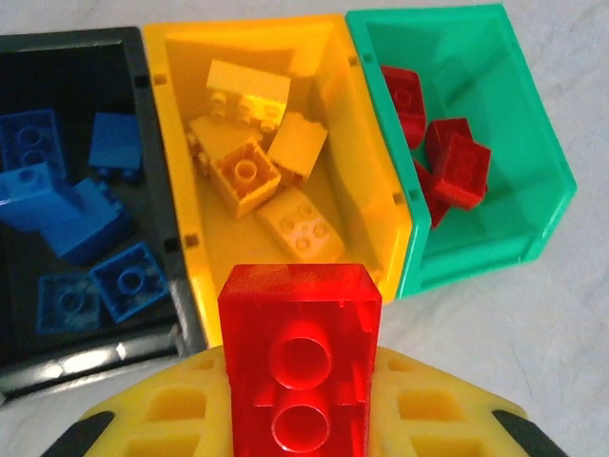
Prompt: I want the depth gap: how far behind the spot at pixel [379, 115] is the spot at pixel [472, 206]? A rough figure will do. Reply in plain English.
Response: About 4 centimetres further away.

Prompt: Depth estimate for the spot at pixel [293, 203], please. A rough figure will do. Reply in plain English.
Response: Roughly 26 centimetres from the viewpoint.

Prompt: Camera-to-spot at pixel [494, 83] range? A rough figure will do. Reply in plain English.
Response: Approximately 27 centimetres.

